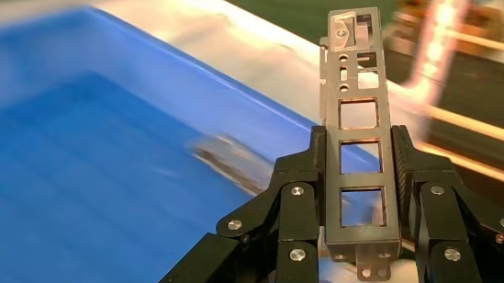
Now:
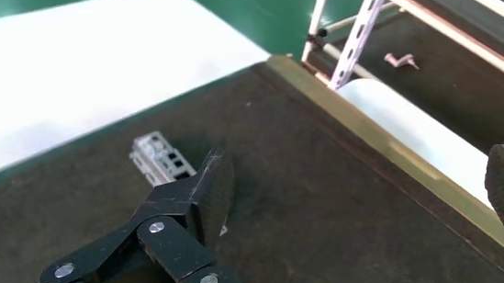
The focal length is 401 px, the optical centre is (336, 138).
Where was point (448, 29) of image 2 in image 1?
[447, 154]
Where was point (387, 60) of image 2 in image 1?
hidden
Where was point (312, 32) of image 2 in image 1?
hidden
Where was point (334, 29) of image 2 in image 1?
hidden
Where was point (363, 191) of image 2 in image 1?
out of view
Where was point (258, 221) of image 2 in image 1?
out of view
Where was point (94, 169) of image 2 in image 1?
out of view
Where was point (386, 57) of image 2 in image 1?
hidden
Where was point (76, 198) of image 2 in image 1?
out of view
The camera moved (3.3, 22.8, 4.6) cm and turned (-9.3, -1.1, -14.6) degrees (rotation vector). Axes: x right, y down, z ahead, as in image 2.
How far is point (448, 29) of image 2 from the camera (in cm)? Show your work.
Match in image 1: (447, 154)
Lens distortion: small
With the camera's turn undone = (447, 154) rotated by (9.3, 1.1, 14.6) degrees = (456, 118)
Disparity in y = 118 - 29 = 89 px
Pixels from centre = 118 - 138 = -20 px
Depth = (focal length * move down - pixels from centre * move ahead) / disparity = (401 * 22.8 - (-20) * 4.6) / 89 = (9142.8 - (-92)) / 89 = 9234.8 / 89 = 103.8 cm
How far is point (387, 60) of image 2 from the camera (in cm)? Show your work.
Match in image 1: hidden, so can't triangulate
Depth by eye ~ 144.8 cm
